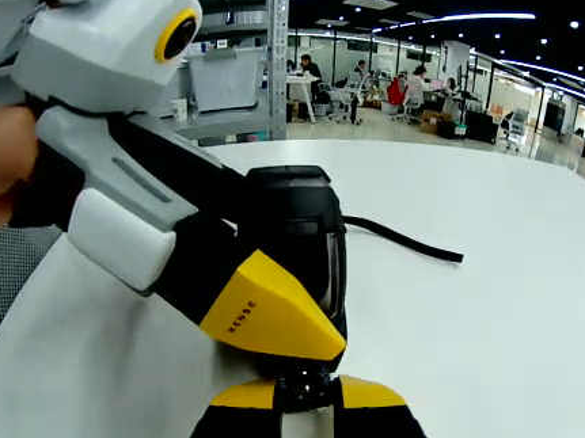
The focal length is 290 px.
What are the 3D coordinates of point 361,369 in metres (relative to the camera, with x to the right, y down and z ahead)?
(0.034, 0.076, 0.128)

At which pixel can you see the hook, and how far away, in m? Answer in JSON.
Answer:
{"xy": [304, 383], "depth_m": 0.108}

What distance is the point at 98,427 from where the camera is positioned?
3.48 inches

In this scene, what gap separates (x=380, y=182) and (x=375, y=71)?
6036mm

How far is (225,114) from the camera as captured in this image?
1041 millimetres

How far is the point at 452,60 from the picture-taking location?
4628 millimetres

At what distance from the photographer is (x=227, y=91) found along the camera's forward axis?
105.8cm

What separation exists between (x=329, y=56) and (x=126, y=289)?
6261 millimetres

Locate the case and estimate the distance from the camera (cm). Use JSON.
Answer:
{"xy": [300, 235], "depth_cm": 10.4}

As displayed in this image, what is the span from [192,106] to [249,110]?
0.813 ft

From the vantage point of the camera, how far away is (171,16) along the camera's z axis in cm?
8.4

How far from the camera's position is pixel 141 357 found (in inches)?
5.13

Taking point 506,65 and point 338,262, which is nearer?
point 338,262

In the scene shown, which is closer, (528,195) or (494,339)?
(494,339)

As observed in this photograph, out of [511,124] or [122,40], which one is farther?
[511,124]

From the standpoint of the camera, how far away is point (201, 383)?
0.396 ft

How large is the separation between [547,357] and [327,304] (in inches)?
6.17

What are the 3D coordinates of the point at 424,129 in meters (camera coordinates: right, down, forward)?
(2.093, -1.493, 4.164)

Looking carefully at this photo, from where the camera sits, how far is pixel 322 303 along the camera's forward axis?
0.351 feet
